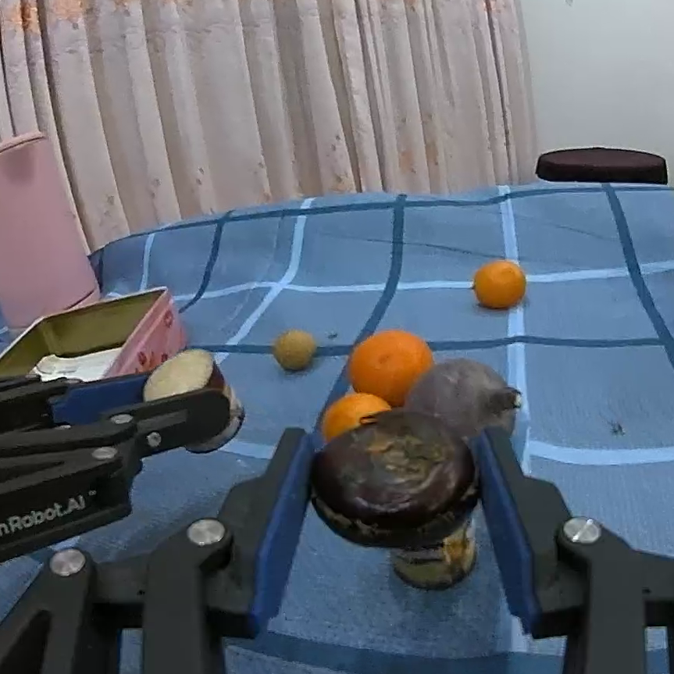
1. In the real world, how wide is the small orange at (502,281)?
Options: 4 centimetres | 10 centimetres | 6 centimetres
4 centimetres
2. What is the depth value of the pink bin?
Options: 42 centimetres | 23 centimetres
42 centimetres
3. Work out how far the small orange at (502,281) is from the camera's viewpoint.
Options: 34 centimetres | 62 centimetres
34 centimetres
